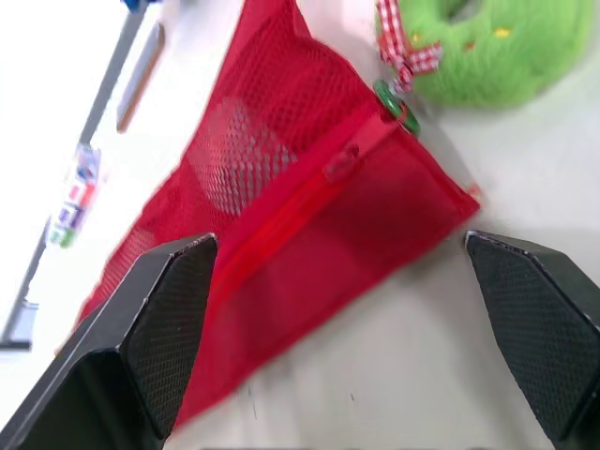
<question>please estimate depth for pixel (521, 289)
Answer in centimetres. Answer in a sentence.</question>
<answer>The depth of pixel (521, 289) is 7.4 centimetres.</answer>
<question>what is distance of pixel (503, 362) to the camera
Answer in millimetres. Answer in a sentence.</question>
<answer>Along the camera's viewing axis, pixel (503, 362) is 87 millimetres out.</answer>
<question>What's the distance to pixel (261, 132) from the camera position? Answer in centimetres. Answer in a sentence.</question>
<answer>The range from the camera to pixel (261, 132) is 16.1 centimetres.</answer>
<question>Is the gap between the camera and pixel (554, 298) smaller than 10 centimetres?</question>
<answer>yes</answer>
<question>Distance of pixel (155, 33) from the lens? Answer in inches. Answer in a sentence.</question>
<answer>The distance from the camera to pixel (155, 33) is 18.4 inches.</answer>
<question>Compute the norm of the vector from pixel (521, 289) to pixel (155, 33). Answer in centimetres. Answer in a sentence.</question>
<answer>The vector from pixel (521, 289) to pixel (155, 33) has a length of 52.9 centimetres.</answer>
